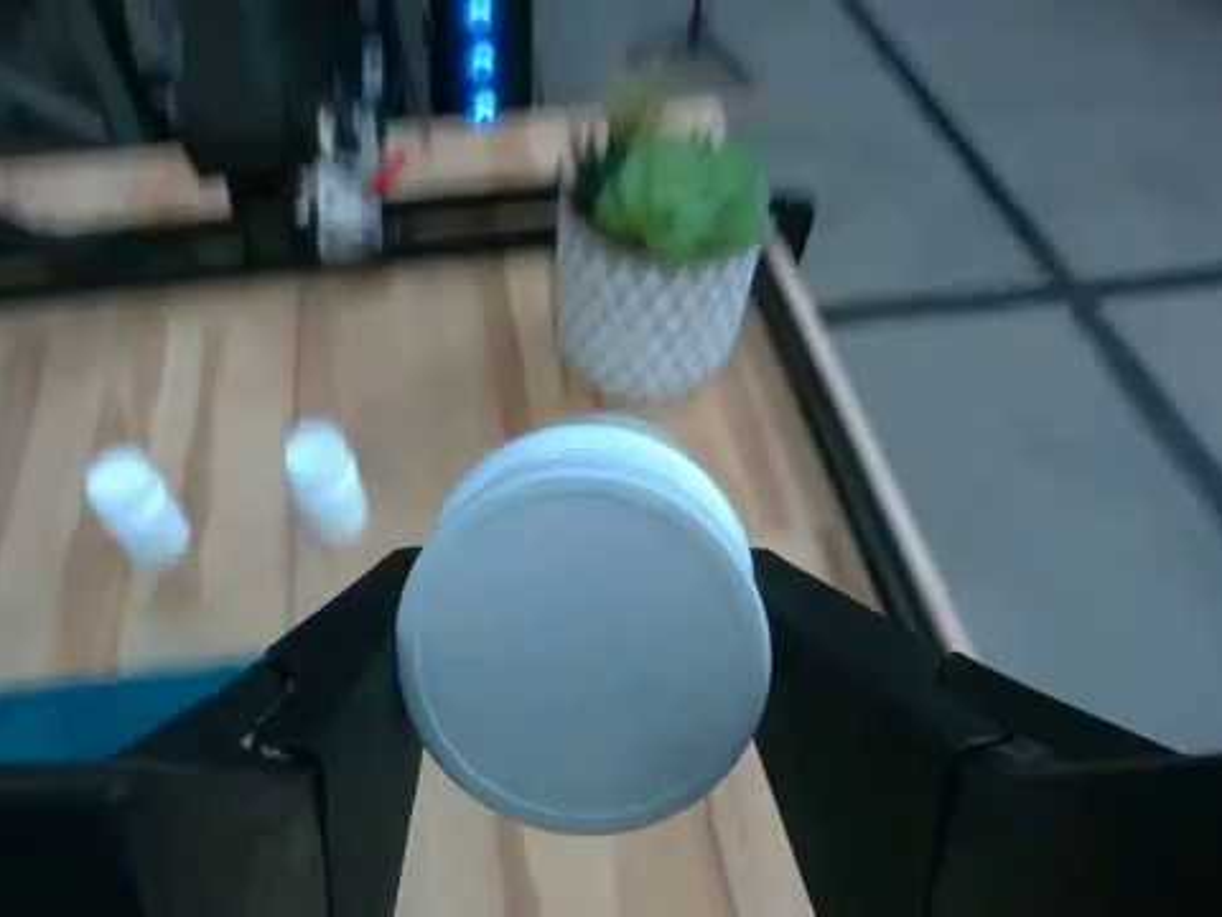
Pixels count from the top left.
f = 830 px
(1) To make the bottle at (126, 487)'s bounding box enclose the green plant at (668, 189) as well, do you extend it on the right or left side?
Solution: right
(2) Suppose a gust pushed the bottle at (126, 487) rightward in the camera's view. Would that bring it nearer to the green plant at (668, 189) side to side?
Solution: yes
